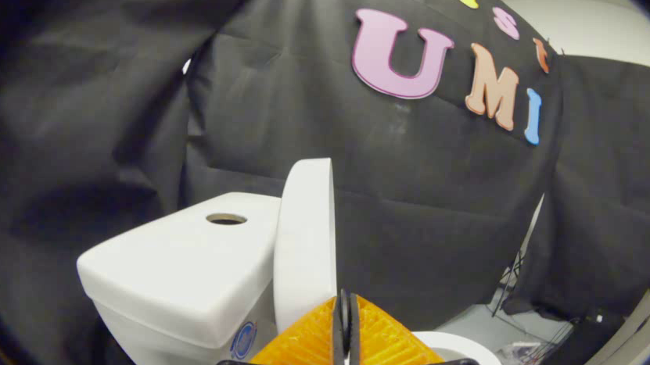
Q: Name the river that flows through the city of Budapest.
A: The Danube flows through Budapest.
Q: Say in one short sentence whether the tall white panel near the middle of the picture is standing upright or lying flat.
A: The white panel is standing upright.
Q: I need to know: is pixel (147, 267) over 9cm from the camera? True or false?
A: true
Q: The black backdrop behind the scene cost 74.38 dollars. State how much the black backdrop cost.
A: 74.38 dollars
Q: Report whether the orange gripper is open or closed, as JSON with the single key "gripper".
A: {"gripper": "closed"}
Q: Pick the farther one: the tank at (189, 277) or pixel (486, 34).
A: pixel (486, 34)
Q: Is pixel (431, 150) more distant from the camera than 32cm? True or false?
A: true
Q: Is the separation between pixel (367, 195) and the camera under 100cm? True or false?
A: true
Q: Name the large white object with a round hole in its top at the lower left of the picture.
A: A toilet tank
